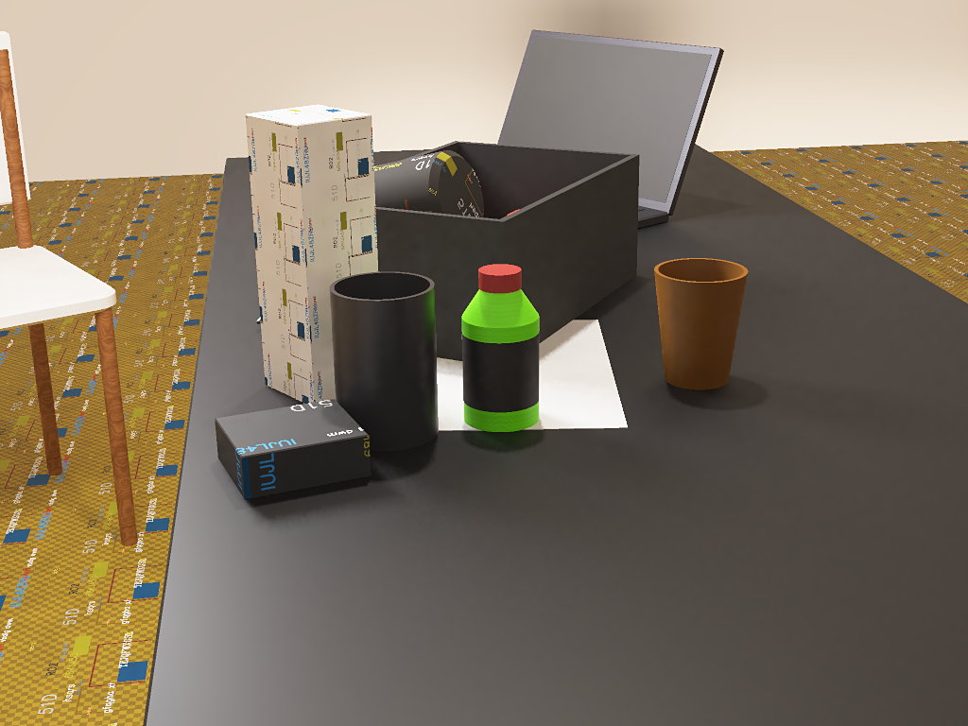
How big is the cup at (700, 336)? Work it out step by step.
True size: about 10.5 cm
Edges: (700, 258), (700, 388)
Size in the image = 388 - 258 = 130 px
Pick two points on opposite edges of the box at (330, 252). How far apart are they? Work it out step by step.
True size: about 9.1 cm
Edges: (256, 258), (376, 249)
Size in the image = sqrt((376 - 256)^2 + (258 - 249)^2) = 120 px
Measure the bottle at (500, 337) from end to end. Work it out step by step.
True size: about 11.8 cm
Edges: (499, 264), (502, 431)
Size in the image = sqrt((502 - 499)^2 + (431 - 264)^2) = 167 px
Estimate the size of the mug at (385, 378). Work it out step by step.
True size: about 12.8 cm
Edges: (381, 272), (388, 450)
Size in the image = sqrt((388 - 381)^2 + (450 - 272)^2) = 178 px
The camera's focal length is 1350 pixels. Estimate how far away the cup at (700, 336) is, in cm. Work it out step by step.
Depth = focal length * true size / size in the image = 1350 * 10.5 / 130 = 109.0 cm
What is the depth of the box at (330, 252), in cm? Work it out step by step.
Depth = focal length * true size / size in the image = 1350 * 9.1 / 120 = 102.4 cm
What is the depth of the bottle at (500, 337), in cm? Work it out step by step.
Depth = focal length * true size / size in the image = 1350 * 11.8 / 167 = 95.4 cm
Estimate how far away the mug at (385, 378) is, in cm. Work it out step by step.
Depth = focal length * true size / size in the image = 1350 * 12.8 / 178 = 97.1 cm
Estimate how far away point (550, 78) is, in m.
1.72
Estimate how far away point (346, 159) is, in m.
0.97
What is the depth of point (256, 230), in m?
1.01
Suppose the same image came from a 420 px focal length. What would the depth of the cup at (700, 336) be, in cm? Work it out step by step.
Depth = focal length * true size / size in the image = 420 * 10.5 / 130 = 33.9 cm
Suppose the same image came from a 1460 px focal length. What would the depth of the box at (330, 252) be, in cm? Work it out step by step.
Depth = focal length * true size / size in the image = 1460 * 9.1 / 120 = 110.7 cm
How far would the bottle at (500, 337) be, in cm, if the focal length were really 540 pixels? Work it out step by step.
Depth = focal length * true size / size in the image = 540 * 11.8 / 167 = 38.2 cm
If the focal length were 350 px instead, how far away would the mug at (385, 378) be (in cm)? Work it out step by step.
Depth = focal length * true size / size in the image = 350 * 12.8 / 178 = 25.2 cm
